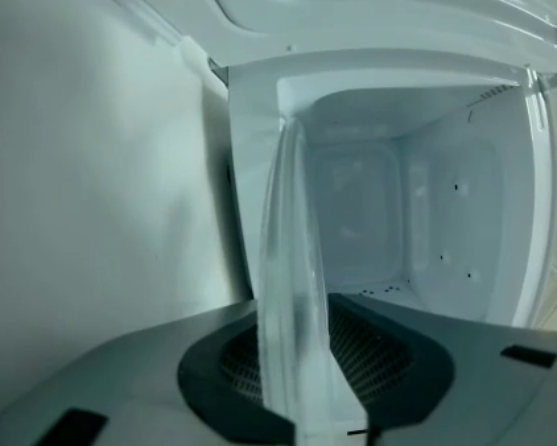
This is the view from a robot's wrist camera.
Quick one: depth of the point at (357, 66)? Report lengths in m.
0.077 m.

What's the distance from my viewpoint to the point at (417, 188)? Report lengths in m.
Maybe 0.274 m.

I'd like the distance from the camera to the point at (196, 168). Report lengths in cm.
Maybe 10.6 cm.

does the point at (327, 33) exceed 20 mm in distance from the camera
yes

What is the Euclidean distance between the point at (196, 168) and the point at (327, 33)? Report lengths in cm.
roughly 9.3 cm

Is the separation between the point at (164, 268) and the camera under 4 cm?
no

